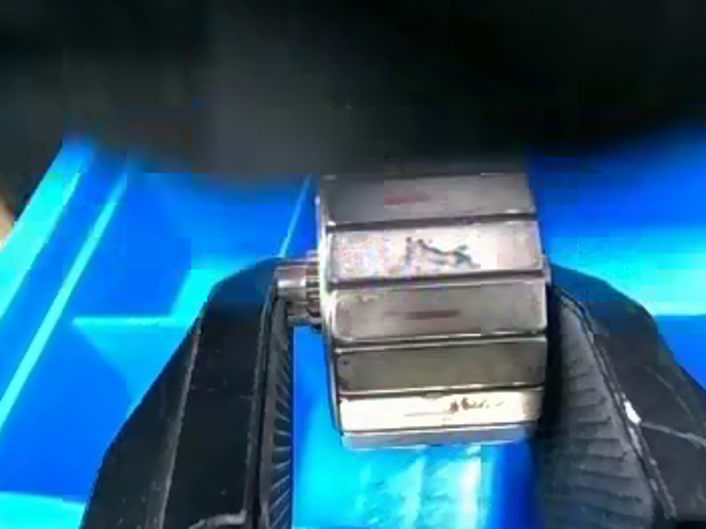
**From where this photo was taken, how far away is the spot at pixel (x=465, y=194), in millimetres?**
around 91 mm

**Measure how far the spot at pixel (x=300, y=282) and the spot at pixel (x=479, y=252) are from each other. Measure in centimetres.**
around 2.1 cm

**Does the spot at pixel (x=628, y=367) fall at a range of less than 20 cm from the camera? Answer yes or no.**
yes

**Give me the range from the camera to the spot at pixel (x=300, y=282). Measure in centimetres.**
around 9.2 cm

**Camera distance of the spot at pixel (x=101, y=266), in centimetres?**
around 20.0 cm

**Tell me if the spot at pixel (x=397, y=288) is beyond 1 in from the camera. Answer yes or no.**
yes

